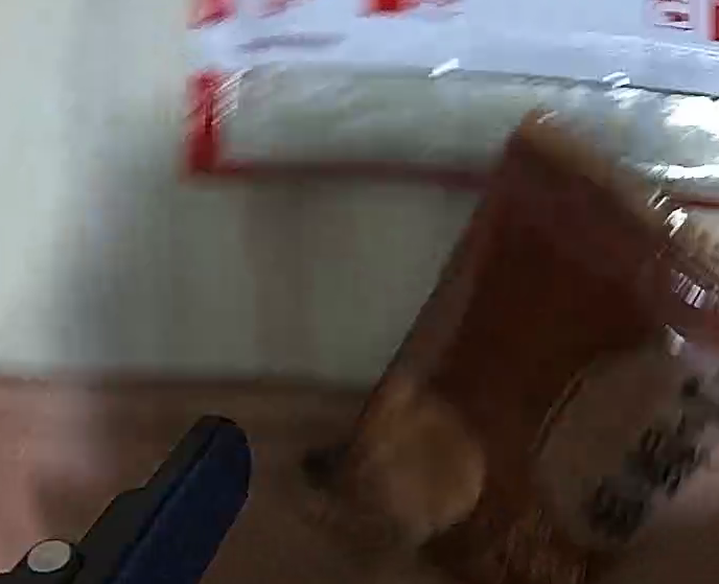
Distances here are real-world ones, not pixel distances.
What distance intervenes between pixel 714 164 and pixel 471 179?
0.047m

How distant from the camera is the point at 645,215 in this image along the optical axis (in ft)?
0.309

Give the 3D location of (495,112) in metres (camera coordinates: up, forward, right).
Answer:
(0.035, 0.118, 0.026)

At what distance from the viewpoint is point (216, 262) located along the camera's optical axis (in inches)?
5.64

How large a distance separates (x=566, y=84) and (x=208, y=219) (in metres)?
0.083

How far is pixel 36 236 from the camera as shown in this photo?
161mm

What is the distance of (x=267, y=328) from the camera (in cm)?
14.1

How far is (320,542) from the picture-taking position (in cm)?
14.2

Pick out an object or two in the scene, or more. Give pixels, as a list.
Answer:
- brown snack packet (565, 358)

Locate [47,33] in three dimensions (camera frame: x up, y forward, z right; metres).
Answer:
(0.070, 0.159, -0.094)

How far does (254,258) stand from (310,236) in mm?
14

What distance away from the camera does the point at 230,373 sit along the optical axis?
0.476 ft

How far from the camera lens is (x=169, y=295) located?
0.486 feet

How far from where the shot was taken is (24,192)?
16.2cm
